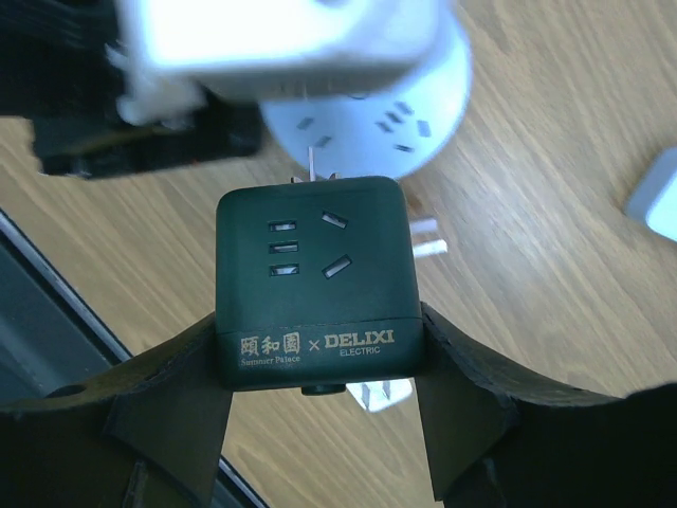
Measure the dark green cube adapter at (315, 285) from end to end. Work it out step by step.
Physical size ≈ 5.9 cm
Opposite edges: (306, 183), (325, 393)
Apparent size = √((325 − 306)² + (393 − 183)²) = 211 px
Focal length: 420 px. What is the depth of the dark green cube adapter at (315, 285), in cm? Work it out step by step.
Depth = focal length × physical size / apparent size = 420 × 5.9 / 211 = 11.7 cm
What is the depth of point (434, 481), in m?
0.11
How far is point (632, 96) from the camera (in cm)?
21.7
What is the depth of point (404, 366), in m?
0.11
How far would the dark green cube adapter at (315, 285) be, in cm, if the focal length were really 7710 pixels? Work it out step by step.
Depth = focal length × physical size / apparent size = 7710 × 5.9 / 211 = 215.6 cm
